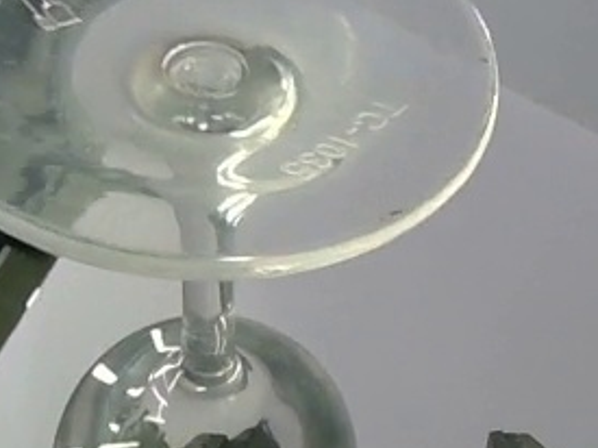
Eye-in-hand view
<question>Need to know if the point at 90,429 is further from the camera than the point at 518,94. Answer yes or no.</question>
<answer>No</answer>
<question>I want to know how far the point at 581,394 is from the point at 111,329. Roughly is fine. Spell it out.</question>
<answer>Four hundred seventy-six millimetres</answer>
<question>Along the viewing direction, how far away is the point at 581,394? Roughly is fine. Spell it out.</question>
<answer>Eight hundred thirty-four millimetres</answer>
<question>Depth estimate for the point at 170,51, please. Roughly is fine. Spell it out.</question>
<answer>One hundred three millimetres</answer>
